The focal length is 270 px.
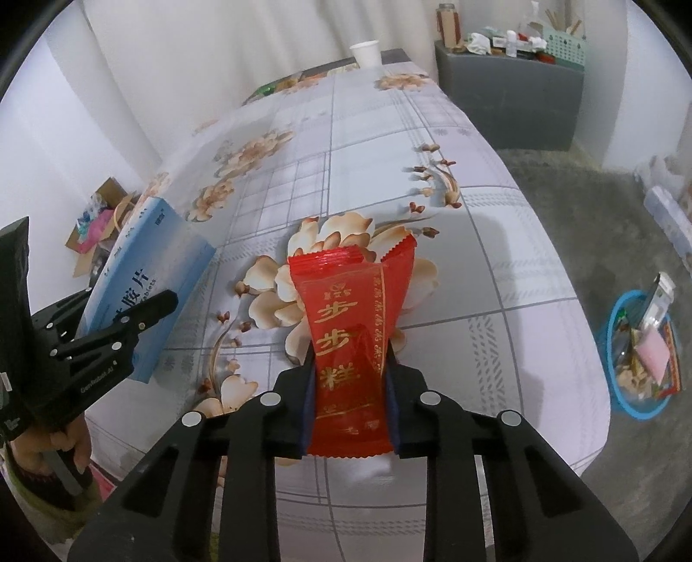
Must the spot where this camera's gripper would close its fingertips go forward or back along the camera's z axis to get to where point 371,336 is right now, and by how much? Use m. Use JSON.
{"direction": "back", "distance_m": 0.027}

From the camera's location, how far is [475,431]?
0.216 ft

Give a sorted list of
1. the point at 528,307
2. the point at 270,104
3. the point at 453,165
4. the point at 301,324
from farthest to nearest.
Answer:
the point at 270,104 → the point at 453,165 → the point at 301,324 → the point at 528,307

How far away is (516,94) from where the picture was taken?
61.3 cm

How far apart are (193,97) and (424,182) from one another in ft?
3.710

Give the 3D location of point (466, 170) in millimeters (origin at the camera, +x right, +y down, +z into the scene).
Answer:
(88, -87, 180)

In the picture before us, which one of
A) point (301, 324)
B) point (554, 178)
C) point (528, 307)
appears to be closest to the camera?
point (528, 307)

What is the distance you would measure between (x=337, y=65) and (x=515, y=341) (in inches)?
35.47

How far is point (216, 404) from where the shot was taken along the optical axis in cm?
14.6

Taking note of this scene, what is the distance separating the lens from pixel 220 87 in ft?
2.426

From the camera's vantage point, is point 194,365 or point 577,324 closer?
point 577,324

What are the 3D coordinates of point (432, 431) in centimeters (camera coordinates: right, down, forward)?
(2.3, 4.3, 6.7)

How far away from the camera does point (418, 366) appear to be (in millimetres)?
123

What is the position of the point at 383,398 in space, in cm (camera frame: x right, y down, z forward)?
(1.2, 4.2, 9.3)

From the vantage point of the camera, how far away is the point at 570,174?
2.313 ft

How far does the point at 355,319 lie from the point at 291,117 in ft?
1.186

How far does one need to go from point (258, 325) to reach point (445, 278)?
0.389 ft

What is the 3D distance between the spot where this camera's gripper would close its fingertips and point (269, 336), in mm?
61

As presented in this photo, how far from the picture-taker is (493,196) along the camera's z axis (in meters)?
0.162

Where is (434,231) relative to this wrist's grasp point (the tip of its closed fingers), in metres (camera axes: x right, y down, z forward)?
(0.049, -0.069, 0.029)

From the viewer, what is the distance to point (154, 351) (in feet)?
0.545

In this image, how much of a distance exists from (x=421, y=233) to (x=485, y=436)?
124 millimetres

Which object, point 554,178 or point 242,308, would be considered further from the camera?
point 554,178

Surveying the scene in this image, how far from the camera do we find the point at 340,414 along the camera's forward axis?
0.313 feet

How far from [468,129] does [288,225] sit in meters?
0.194

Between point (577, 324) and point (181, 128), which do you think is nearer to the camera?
point (577, 324)

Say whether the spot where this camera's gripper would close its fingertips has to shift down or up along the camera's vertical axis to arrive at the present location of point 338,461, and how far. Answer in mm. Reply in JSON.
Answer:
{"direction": "down", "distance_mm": 50}
